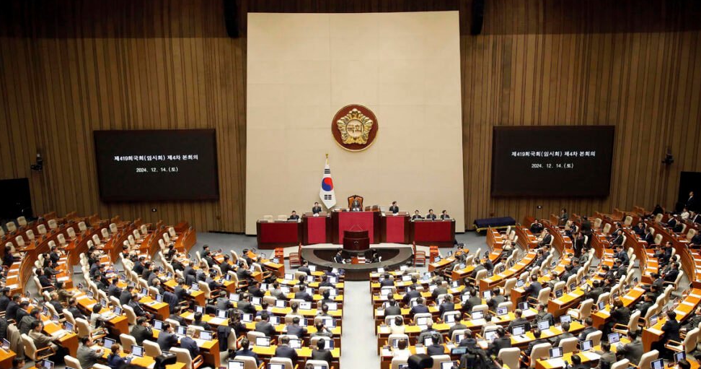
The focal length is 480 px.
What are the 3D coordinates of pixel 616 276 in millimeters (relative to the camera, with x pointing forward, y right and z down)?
(12332, 6914, 2377)

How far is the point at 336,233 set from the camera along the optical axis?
18731 mm

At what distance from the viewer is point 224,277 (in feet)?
45.7

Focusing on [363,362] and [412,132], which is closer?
[363,362]

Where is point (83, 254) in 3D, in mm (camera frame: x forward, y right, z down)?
(15160, -8464, 2217)

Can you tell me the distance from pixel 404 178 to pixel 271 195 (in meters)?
5.76

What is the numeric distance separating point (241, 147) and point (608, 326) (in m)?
15.5

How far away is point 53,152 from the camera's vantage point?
20771 millimetres

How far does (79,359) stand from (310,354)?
13.6 feet

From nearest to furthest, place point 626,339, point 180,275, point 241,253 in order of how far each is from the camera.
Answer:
point 626,339 < point 180,275 < point 241,253

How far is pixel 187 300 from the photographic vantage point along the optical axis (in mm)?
12053

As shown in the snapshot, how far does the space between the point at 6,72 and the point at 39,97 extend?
1533 millimetres

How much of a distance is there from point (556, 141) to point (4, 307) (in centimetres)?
1976

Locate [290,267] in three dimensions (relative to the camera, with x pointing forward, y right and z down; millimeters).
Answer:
(16439, -2074, 2858)

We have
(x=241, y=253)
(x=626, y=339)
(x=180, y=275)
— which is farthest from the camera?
(x=241, y=253)

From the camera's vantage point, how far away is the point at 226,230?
2146 cm

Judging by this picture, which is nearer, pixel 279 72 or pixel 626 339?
pixel 626 339

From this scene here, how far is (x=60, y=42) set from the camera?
65.8ft

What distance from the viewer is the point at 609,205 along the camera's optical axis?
21099mm

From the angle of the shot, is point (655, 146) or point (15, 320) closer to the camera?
point (15, 320)

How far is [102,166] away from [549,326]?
18.6m

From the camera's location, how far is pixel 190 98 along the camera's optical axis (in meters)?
20.5

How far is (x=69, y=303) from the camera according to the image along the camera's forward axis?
34.5 feet
